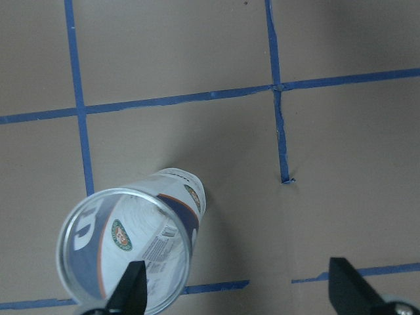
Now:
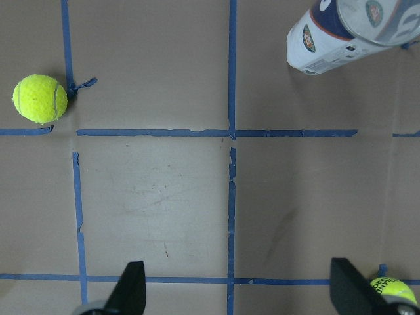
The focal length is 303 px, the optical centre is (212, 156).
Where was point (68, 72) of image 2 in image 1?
out of view
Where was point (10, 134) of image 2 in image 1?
out of view
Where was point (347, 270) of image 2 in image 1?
on the gripper
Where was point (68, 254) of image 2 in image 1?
out of view
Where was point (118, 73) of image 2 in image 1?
out of view
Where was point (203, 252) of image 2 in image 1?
out of view
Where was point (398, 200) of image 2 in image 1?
out of view
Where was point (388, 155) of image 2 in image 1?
[291, 305]
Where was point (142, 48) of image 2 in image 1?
out of view
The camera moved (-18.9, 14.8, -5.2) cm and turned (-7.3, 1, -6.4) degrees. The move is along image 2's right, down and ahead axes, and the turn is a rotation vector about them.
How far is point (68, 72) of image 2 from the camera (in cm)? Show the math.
In image 1: out of view, so can't triangulate
Estimated depth ≈ 44.5 cm
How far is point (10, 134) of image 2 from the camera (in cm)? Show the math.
In image 1: out of view, so can't triangulate
Estimated depth ≈ 46.2 cm
